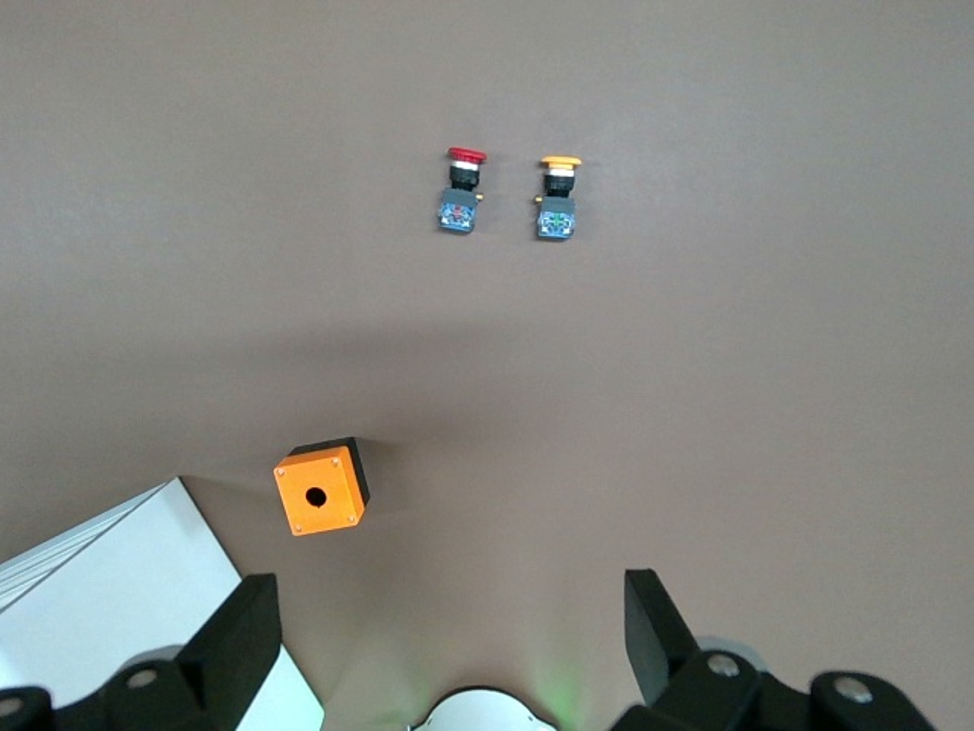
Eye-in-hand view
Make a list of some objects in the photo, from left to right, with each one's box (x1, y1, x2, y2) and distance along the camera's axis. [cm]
orange and black cube: [274, 437, 370, 536]; 60.1 cm
small toy figure: [438, 148, 487, 235]; 56.7 cm
small toy figure: [536, 155, 581, 241]; 57.1 cm

